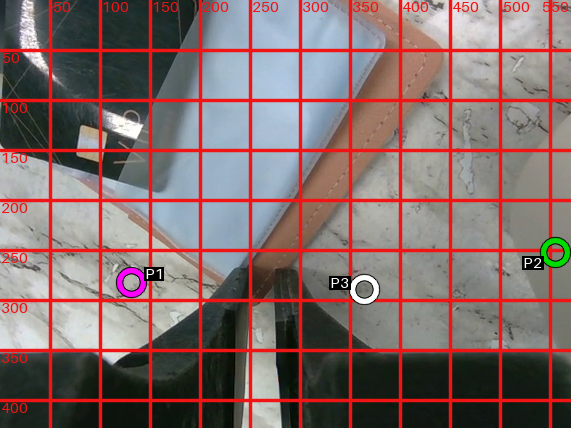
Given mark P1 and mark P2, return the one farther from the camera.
Probably mark P1.
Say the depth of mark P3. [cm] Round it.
That's 14 cm.
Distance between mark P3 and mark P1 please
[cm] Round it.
approx 9 cm
